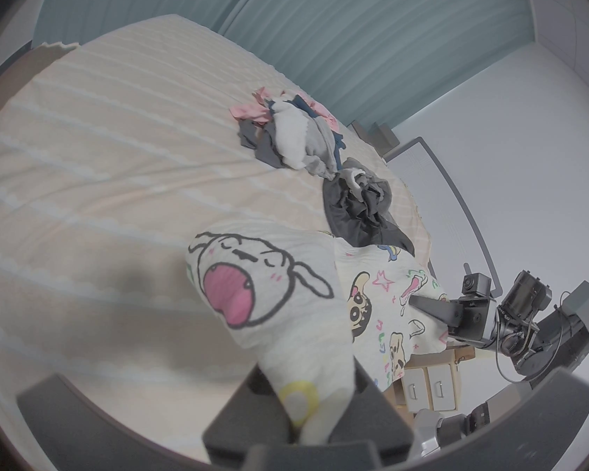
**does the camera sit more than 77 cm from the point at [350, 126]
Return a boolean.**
True

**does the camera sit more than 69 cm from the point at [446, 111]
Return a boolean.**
True

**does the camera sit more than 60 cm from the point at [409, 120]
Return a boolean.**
True

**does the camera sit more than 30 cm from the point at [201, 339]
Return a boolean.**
False

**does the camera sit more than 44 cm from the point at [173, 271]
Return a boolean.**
False

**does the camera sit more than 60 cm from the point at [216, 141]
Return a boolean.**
False

